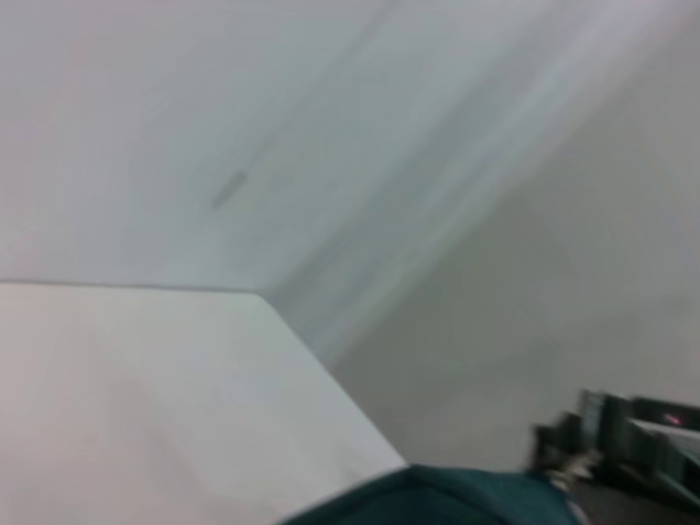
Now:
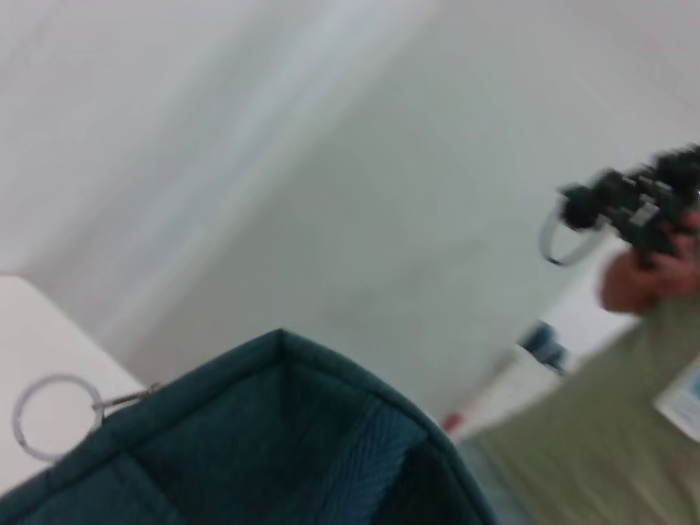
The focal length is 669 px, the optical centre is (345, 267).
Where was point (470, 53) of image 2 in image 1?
[688, 104]
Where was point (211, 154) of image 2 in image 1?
[425, 198]
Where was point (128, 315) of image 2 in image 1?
[331, 344]
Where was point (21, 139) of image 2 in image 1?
[290, 177]
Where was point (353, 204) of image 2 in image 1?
[552, 253]
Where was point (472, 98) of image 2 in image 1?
[689, 150]
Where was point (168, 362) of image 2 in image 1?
[360, 394]
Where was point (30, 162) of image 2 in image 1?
[292, 197]
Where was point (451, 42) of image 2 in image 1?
[668, 93]
